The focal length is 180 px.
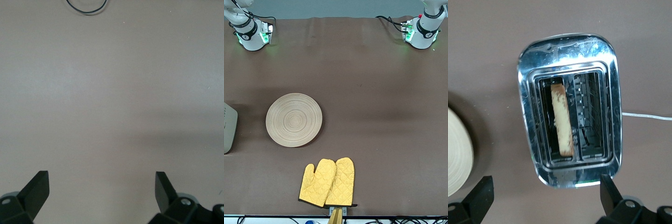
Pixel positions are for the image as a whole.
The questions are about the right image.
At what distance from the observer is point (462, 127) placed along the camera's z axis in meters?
0.434

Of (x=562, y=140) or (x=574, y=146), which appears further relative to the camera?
(x=574, y=146)

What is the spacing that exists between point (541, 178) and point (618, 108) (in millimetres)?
173

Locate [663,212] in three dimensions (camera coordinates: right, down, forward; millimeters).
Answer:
(55, 53, 95)

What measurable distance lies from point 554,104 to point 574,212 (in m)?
0.430

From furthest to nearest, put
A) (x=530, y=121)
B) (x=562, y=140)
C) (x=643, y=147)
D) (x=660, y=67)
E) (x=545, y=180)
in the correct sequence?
(x=643, y=147), (x=660, y=67), (x=545, y=180), (x=530, y=121), (x=562, y=140)

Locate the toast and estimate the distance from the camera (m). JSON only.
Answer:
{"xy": [562, 120], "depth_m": 0.248}

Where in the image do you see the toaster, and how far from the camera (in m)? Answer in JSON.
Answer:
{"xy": [569, 46], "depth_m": 0.255}

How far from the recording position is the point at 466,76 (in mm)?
442

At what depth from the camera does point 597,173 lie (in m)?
0.305

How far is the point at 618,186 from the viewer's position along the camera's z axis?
517 mm

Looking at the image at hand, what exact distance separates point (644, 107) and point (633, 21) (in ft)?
0.679

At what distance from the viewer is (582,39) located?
0.837 feet

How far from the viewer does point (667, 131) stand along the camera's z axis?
1.563 feet

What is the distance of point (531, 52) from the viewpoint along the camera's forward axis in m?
0.258

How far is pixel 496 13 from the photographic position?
0.409 meters

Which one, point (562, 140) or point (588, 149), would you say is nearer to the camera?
point (562, 140)

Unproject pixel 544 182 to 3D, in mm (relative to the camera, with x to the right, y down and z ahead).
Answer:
(-27, 121, 309)

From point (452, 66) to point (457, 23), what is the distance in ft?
0.330
